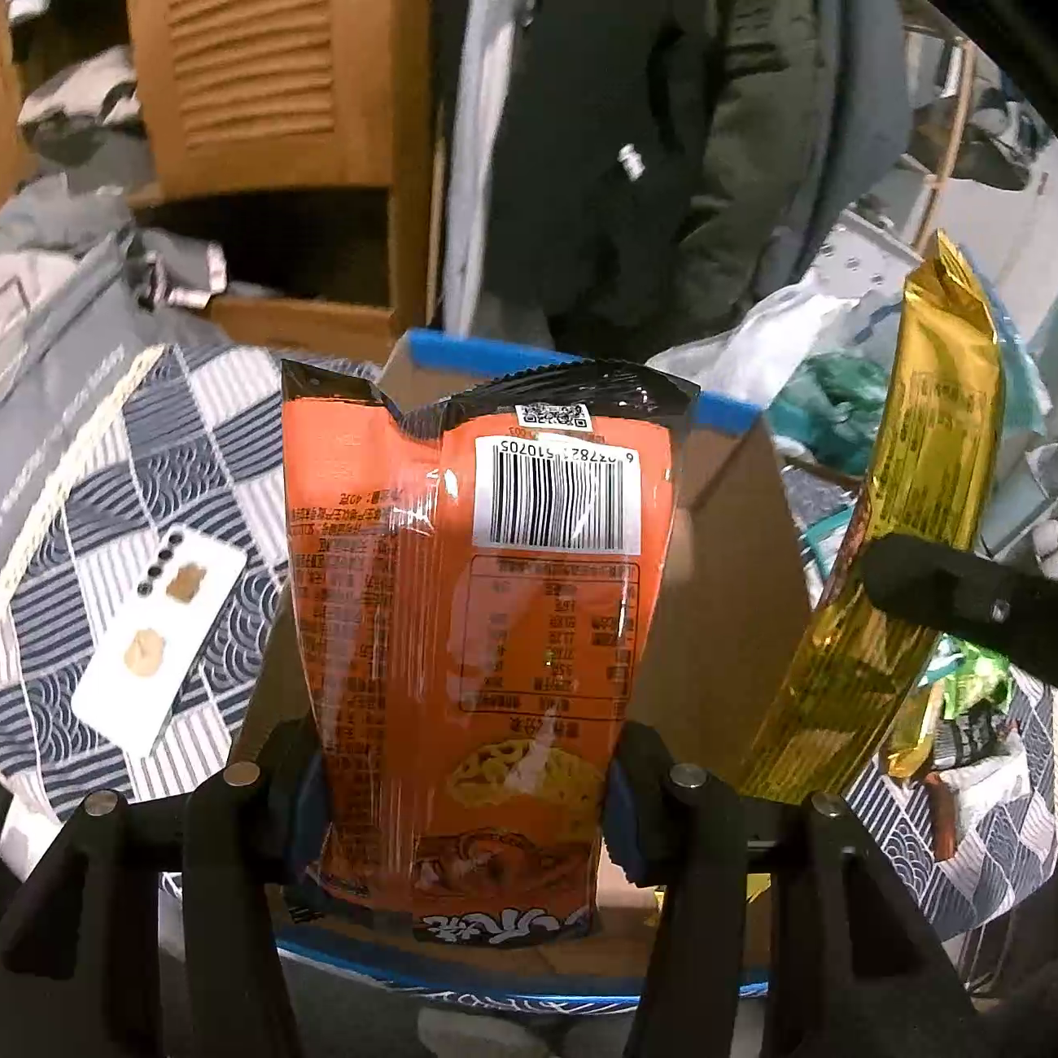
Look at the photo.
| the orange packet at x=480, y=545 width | 65 mm. |
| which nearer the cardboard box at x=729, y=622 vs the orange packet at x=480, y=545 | The orange packet. |
